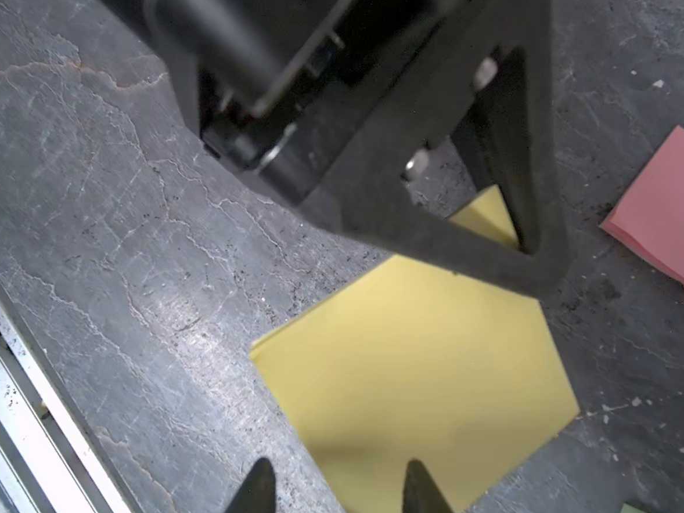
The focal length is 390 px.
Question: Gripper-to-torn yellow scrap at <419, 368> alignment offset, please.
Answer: right by 2.0 centimeters / up by 1.6 centimeters

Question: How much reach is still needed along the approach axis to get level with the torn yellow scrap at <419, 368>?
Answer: 1.8 centimeters

